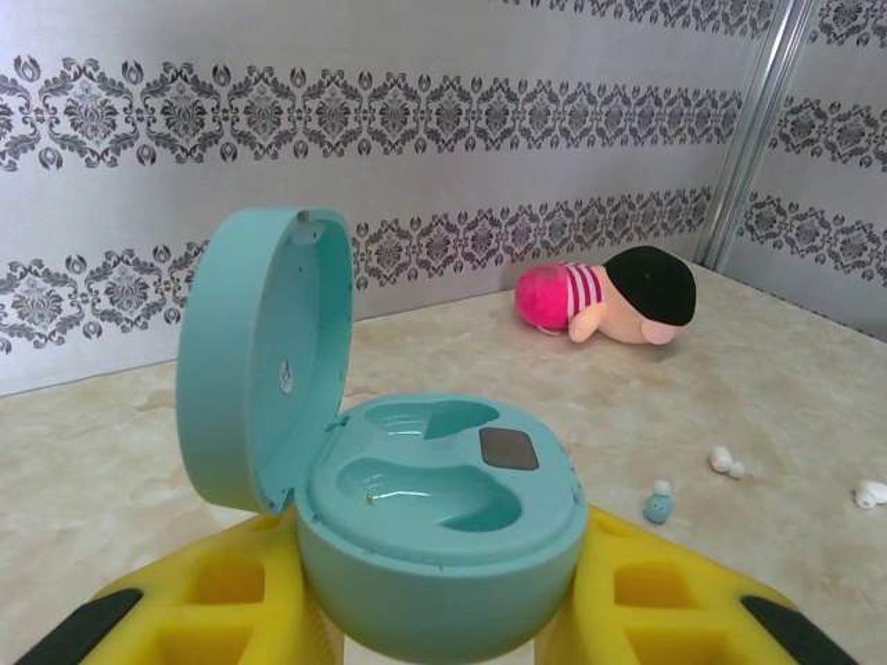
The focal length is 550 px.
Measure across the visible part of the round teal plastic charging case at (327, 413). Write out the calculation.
Physical span ~ 5.7 cm
Edges: (194, 278), (539, 629)
Span in pixels = sqrt((539 - 194)**2 + (629 - 278)**2) = 492 px
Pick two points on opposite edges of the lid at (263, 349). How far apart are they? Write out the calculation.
Physical span ~ 3.6 cm
Edges: (244, 508), (281, 210)
Span in pixels = sqrt((281 - 244)**2 + (508 - 210)**2) = 300 px
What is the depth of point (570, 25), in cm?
55.6
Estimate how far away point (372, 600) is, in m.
0.061
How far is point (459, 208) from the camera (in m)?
0.582
